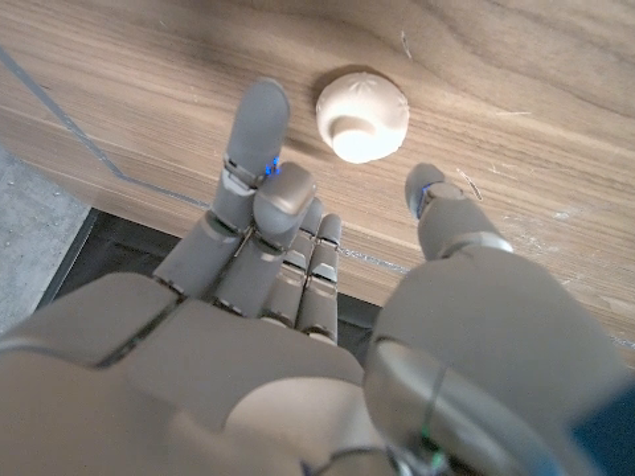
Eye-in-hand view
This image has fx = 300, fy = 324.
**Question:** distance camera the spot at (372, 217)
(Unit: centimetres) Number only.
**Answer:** 28.6

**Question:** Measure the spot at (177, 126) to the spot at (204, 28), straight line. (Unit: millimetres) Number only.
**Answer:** 106

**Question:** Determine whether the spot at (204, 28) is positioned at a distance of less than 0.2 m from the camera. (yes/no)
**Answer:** Yes.

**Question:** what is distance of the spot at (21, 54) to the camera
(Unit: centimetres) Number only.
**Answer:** 21.5

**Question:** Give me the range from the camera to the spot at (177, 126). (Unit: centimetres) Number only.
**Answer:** 24.2

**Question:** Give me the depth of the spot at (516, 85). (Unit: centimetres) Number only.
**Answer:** 13.7

